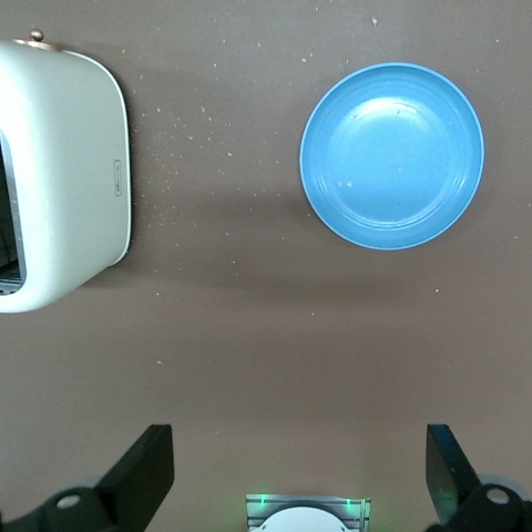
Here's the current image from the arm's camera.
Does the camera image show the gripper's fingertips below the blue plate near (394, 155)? Yes.
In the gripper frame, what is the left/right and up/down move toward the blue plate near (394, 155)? 8.3 cm to the right, 16.2 cm up.
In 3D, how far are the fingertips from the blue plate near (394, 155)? 37.7 cm.
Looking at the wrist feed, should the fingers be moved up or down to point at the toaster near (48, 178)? Up.
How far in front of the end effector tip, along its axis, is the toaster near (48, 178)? 18.7 cm.
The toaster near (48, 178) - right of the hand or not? No.
